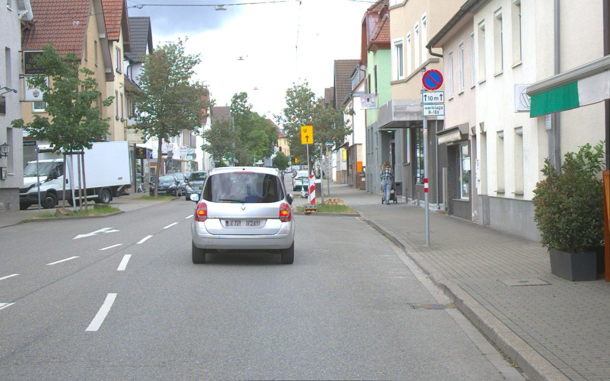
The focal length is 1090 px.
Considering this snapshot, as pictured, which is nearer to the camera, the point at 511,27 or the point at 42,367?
the point at 42,367

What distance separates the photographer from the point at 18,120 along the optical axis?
4296cm

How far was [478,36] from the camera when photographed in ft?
91.2

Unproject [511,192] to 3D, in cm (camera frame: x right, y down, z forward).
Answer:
(440, 13, 2296)

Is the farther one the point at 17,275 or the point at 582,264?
the point at 17,275

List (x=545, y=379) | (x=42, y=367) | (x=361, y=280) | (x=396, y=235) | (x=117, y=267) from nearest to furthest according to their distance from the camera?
(x=545, y=379) < (x=42, y=367) < (x=361, y=280) < (x=117, y=267) < (x=396, y=235)

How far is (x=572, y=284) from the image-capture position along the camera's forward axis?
13.4 metres

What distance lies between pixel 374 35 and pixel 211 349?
185ft

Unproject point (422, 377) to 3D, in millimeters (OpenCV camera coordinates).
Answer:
(881, 1408, 8053)

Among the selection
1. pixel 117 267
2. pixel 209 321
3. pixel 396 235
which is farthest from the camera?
pixel 396 235

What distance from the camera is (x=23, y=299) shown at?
41.7 feet

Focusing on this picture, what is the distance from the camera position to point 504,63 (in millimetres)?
23556

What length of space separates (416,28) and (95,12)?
74.9 ft

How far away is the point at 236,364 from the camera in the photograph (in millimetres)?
8545

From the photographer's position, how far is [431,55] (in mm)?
38041

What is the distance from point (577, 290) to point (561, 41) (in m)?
7.93

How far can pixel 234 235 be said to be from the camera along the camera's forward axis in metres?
16.6

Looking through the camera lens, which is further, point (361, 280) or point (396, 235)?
point (396, 235)

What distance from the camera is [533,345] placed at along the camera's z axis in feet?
29.7

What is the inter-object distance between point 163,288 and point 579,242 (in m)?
5.26

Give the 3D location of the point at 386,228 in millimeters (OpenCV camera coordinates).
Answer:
(2162, 1085, 28265)

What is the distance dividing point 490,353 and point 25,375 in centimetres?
385

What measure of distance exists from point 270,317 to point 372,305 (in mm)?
1556
